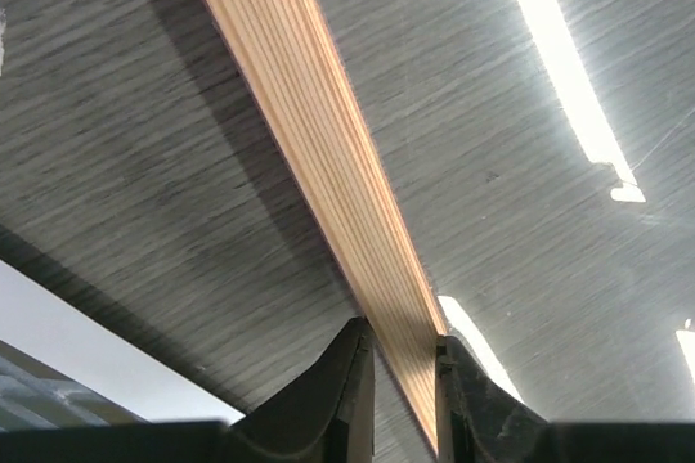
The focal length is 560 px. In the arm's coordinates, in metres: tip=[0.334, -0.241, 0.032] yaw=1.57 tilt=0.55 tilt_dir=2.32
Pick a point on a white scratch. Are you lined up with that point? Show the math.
White scratch: pixel (1, 21)
Where the gripper would land: (401, 331)
Gap right in the picture ≈ -0.071 m
Gap up in the picture ≈ 0.079 m
Picture right, in the arm's axes = (cos(yaw), sin(yaw)) = (cos(1.57), sin(1.57)) = (0.001, 1.000)
Picture up, in the arm's axes = (-sin(yaw), cos(yaw)) = (-1.000, 0.001)
Move = gap right × picture right + gap up × picture up = -0.071 × (0.001, 1.000) + 0.079 × (-1.000, 0.001) = (-0.079, -0.071) m
Target = tip + move = (0.334, -0.241) + (-0.079, -0.071) = (0.255, -0.312) m
Length of the move = √((-0.079)² + (-0.071)²) = 0.106 m
Lined up (within 0.02 m)? 0.106 ≥ 0.02, so no
